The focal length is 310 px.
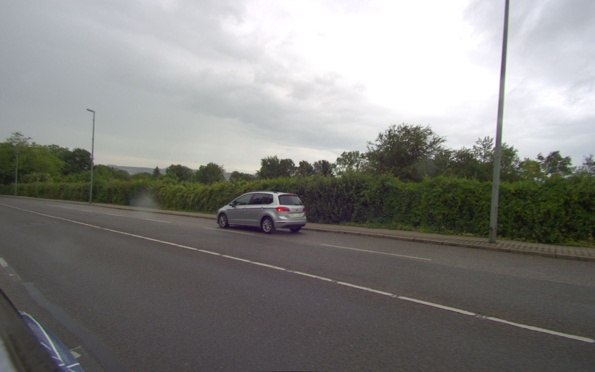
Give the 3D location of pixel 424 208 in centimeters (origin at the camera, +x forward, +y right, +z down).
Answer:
(1249, 531, 92)

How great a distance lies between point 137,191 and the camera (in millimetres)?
30937

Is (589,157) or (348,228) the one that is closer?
(348,228)

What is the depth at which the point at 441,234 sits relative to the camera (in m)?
11.8

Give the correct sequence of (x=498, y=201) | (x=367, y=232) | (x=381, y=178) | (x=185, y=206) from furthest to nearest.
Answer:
(x=185, y=206) → (x=381, y=178) → (x=367, y=232) → (x=498, y=201)

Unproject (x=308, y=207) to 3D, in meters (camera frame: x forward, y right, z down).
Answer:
(10.78, 0.54, 0.77)

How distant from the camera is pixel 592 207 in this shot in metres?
9.68

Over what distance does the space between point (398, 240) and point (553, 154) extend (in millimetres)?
64338

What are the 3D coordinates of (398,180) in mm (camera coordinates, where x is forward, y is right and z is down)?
(14464, 4916, -208)

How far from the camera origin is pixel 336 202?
1524 centimetres

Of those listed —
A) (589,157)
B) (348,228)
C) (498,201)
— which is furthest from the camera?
(589,157)

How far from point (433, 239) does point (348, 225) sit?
14.3 ft

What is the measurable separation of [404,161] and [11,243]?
654 inches

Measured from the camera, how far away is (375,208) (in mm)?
14207

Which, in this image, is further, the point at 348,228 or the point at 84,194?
the point at 84,194

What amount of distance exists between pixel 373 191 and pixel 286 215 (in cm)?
530

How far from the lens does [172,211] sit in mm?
24410

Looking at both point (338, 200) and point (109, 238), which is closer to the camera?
point (109, 238)

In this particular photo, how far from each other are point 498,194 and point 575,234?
260 cm

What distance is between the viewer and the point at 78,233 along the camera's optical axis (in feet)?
35.7

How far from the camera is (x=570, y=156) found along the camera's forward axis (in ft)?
185

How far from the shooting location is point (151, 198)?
28.1 metres

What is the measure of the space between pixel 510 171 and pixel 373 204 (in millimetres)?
59851
